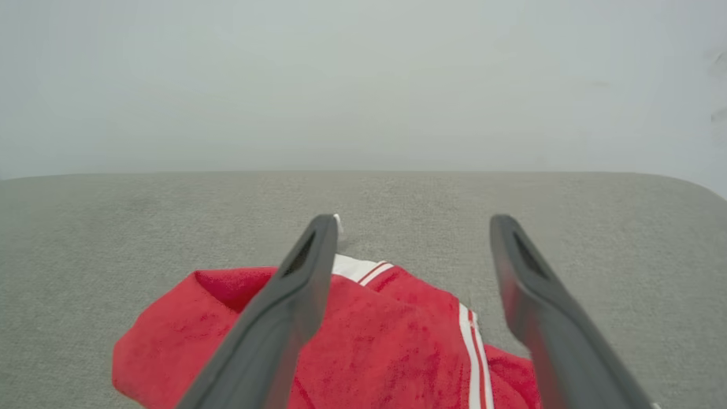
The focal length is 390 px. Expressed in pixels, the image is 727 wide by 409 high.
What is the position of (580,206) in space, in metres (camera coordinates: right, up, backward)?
(0.239, -0.002, -0.401)

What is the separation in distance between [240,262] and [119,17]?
1.700ft

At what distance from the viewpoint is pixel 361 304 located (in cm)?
24.3

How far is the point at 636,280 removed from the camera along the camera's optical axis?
30.2cm

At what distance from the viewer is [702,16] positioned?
48.5 cm

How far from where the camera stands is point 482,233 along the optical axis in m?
0.370

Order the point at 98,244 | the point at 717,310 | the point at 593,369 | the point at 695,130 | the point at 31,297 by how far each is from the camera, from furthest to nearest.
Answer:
the point at 695,130 > the point at 98,244 > the point at 31,297 > the point at 717,310 > the point at 593,369

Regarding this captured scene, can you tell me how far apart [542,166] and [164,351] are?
0.615 metres

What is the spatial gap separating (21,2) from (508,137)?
82.5 cm

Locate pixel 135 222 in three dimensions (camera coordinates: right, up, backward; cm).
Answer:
(-25.0, -2.0, -45.1)

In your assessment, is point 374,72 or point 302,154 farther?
point 302,154

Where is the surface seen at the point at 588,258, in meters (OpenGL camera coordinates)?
(0.204, -0.049, -0.328)

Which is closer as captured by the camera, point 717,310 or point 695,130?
point 717,310

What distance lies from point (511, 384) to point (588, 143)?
0.514m

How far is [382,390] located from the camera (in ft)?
0.676

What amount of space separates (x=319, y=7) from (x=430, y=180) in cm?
31.4

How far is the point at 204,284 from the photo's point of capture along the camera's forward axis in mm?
237

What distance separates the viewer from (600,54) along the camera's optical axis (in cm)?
53.7

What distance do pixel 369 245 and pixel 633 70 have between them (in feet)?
1.644

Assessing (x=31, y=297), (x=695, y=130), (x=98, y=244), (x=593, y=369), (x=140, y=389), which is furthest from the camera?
(x=695, y=130)

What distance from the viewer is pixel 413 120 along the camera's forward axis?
640 millimetres

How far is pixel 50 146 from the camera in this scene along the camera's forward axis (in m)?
0.804
